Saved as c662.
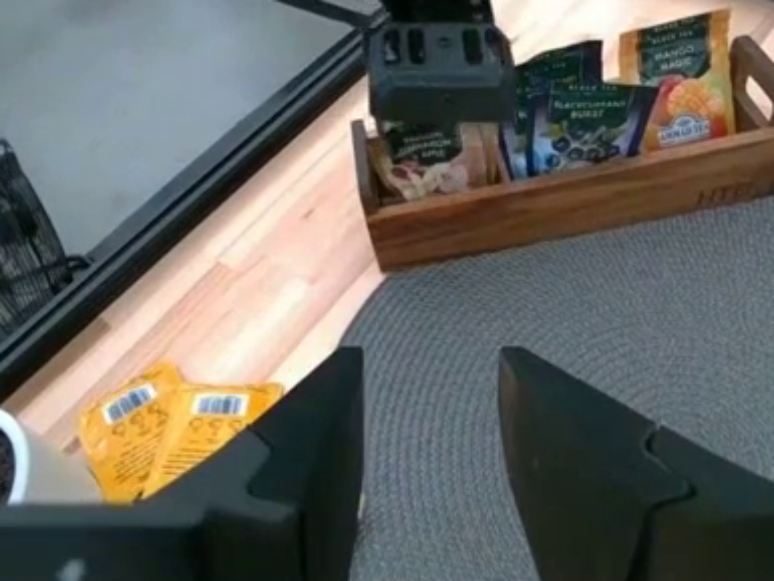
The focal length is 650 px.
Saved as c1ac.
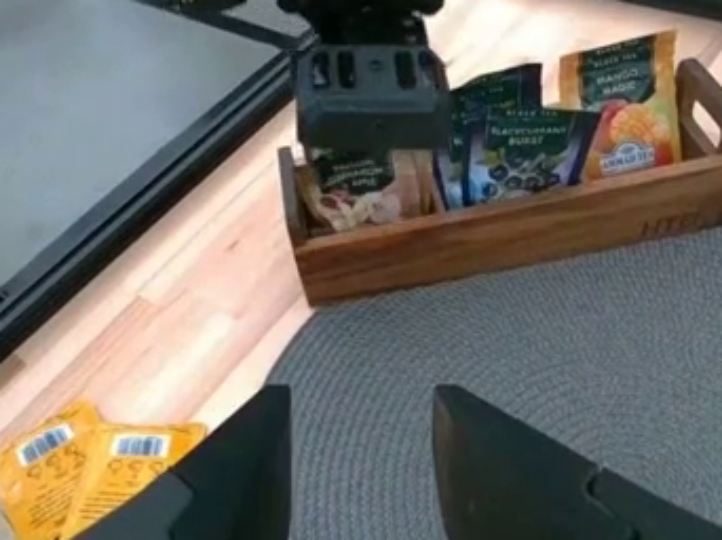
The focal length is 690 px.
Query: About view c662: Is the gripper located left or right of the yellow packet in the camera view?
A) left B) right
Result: B) right
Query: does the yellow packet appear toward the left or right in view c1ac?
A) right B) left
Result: B) left
